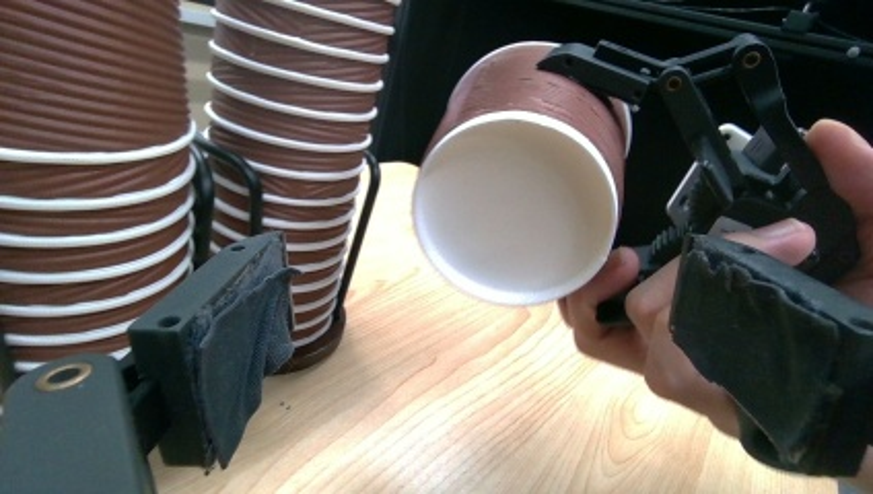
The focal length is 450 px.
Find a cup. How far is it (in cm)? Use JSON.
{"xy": [517, 200], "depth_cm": 13.2}
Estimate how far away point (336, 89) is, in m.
0.21
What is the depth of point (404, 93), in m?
1.47
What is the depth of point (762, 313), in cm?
7.4
